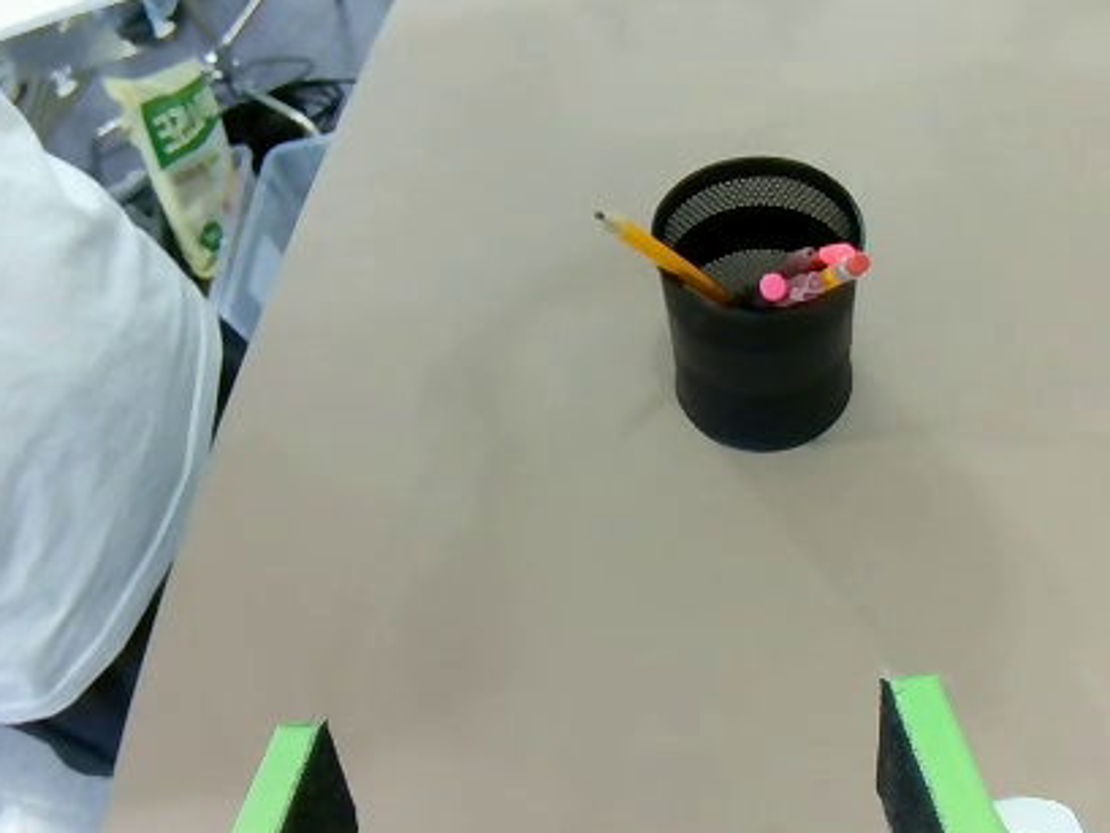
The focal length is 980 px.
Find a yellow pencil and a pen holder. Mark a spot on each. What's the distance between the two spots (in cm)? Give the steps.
Yellow pencil: pixel (690, 275), depth ≈ 36.0 cm
Pen holder: pixel (763, 375), depth ≈ 38.8 cm
Gap in the image plane ≈ 4.7 cm
Depth gap = 38.8 - 36.0 = 2.8 cm
Total distance = √(gap in the image plane² + depth gap²) = √(4.7² + 2.8²) = 5.5 cm
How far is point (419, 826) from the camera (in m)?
0.374
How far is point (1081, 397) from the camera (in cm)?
41.8
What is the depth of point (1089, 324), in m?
0.438
